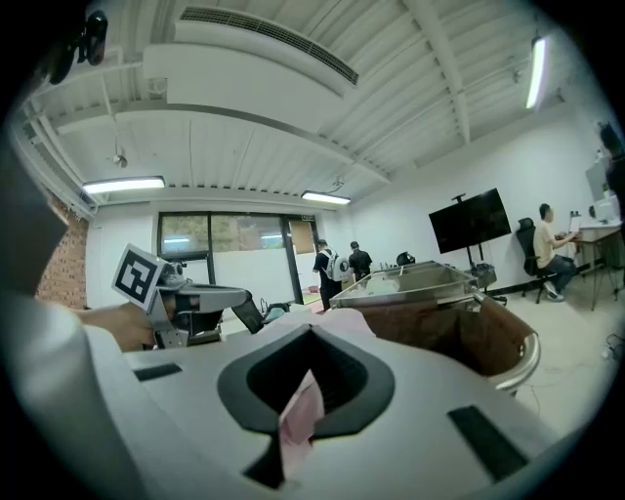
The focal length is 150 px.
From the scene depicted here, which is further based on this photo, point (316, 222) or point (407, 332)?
point (316, 222)

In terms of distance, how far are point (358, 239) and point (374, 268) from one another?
0.815m

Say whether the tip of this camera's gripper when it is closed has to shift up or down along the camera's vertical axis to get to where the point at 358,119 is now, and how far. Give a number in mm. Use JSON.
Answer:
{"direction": "up", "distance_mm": 1714}

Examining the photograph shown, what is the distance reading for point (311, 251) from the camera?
11.878ft

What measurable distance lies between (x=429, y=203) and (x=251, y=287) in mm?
3762

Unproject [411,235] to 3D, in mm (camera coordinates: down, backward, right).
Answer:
(-256, -2663, 2015)

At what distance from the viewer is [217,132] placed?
1282 millimetres

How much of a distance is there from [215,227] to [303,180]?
1.910 metres

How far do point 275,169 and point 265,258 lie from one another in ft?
5.614

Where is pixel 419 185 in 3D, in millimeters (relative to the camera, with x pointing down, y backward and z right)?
(-1258, -2427, 2129)

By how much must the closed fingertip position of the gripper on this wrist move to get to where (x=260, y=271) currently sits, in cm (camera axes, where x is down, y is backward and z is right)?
(41.5, -272.8, -102.0)

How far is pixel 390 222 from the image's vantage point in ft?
9.844

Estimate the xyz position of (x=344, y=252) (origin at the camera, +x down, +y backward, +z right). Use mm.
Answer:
(102, -3735, 826)

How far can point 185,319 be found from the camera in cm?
16.8

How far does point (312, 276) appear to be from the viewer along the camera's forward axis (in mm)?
3458

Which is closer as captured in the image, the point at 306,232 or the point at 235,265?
the point at 235,265

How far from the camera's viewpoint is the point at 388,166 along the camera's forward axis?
2.602m

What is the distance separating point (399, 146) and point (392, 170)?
2.507ft

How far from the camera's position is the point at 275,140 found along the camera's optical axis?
165.2cm

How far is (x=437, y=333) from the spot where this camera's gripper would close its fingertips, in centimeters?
38.6

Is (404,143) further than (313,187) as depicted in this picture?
No

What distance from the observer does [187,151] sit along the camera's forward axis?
1.362 m

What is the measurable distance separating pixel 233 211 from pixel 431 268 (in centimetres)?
315.9

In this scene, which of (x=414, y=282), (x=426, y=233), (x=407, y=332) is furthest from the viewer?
(x=426, y=233)

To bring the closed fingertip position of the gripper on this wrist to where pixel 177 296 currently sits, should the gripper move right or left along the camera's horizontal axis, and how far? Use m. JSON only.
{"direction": "left", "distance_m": 0.182}

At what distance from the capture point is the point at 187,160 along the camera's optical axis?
1.492 meters

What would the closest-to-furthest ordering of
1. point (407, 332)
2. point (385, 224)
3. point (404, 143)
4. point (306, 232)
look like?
1. point (407, 332)
2. point (404, 143)
3. point (385, 224)
4. point (306, 232)
